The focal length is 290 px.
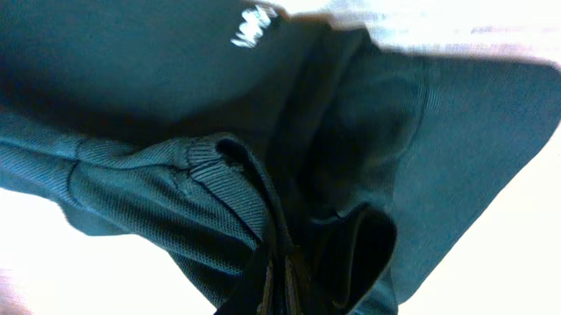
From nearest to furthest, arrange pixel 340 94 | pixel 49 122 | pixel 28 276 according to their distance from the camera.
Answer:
pixel 340 94 < pixel 49 122 < pixel 28 276

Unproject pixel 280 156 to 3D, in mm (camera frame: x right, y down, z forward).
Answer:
(1, 0, 175)

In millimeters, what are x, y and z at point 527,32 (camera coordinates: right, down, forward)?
(126, -63, 142)

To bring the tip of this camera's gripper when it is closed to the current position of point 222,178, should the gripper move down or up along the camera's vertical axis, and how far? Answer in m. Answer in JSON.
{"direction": "up", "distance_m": 0.024}

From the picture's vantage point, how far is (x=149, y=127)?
7.53 inches

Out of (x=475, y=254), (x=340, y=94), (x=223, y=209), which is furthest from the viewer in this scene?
(x=475, y=254)

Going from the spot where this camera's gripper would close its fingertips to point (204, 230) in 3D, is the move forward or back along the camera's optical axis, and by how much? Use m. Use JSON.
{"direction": "forward", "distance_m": 0.057}

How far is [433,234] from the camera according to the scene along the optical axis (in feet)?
0.67

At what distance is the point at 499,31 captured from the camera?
5.67 inches

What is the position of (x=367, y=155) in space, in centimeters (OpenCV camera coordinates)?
(5.3, -0.1, 16.8)

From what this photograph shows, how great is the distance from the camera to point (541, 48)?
145 mm

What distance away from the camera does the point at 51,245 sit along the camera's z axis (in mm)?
307

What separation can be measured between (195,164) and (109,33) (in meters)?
0.10

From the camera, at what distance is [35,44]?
17.9 cm

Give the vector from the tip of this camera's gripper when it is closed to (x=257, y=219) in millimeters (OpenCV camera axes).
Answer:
(-10, -5, 40)

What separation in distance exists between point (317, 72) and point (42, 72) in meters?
0.18

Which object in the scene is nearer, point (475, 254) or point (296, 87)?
point (296, 87)

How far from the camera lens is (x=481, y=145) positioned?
16.1 centimetres

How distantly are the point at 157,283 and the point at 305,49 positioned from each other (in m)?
0.29

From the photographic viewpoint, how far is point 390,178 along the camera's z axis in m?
0.17

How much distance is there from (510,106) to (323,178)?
10.6 centimetres

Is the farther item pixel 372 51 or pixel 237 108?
pixel 237 108

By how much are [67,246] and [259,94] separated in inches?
11.21

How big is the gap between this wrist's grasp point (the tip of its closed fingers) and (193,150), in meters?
0.07

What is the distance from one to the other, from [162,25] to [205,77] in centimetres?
3.8

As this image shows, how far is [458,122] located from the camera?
0.15 m

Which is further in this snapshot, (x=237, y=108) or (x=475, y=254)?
(x=475, y=254)
